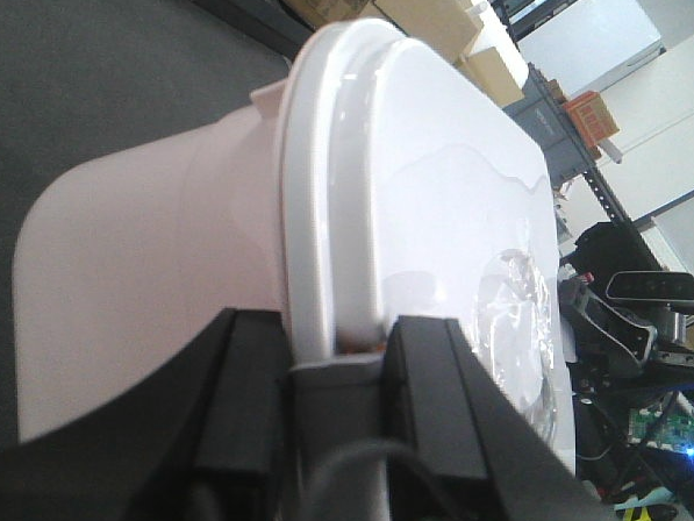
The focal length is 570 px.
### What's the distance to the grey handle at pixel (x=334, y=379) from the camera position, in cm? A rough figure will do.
Depth: 10cm.

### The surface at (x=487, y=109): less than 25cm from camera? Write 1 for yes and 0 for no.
1

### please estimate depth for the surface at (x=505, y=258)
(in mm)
It's about 187mm away.

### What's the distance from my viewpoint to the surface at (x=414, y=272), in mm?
Maybe 133mm.

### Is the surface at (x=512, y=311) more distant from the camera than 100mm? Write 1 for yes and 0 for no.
1

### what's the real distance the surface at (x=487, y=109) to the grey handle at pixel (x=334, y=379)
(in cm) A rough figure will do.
About 13cm.

